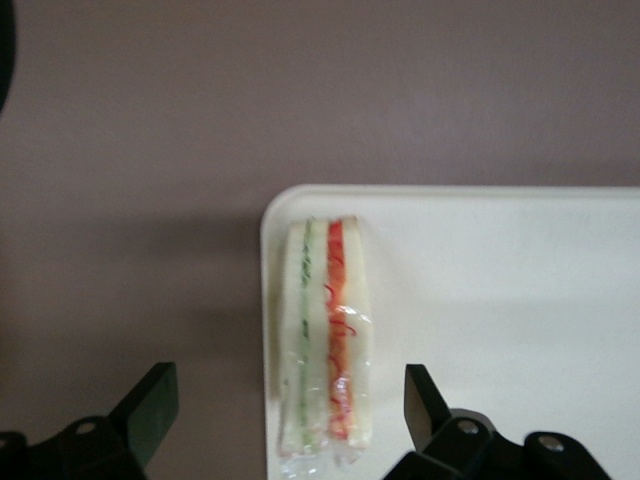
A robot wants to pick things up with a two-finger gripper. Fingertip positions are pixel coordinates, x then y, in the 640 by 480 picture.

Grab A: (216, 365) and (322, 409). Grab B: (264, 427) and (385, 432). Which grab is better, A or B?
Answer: B

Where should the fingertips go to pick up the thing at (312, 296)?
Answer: [[264, 373], [387, 377]]

